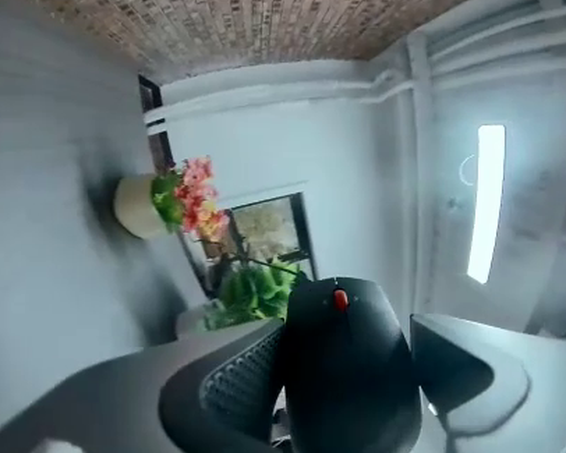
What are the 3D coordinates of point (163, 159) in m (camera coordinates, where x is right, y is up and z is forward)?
(-1.243, 0.658, 2.096)

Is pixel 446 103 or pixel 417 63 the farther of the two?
pixel 446 103

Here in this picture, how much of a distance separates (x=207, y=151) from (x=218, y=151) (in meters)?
0.11

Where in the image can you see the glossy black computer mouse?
[347,370]

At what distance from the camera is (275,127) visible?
2088 mm

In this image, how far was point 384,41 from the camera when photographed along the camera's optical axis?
140.8 centimetres

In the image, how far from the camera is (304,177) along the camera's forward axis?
7.664 ft

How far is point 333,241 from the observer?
2.69m

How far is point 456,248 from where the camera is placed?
1.98 metres

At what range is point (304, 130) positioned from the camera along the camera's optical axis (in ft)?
6.97

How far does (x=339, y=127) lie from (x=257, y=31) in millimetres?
1279

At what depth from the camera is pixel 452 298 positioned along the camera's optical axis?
7.171 ft

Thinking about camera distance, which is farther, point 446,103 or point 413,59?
point 446,103

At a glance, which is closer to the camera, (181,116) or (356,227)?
(181,116)

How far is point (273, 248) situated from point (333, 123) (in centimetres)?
176.0

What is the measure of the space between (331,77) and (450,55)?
1.26 metres

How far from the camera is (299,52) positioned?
167.3 cm

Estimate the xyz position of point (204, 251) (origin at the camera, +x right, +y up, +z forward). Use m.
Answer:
(-0.983, -0.308, 2.678)
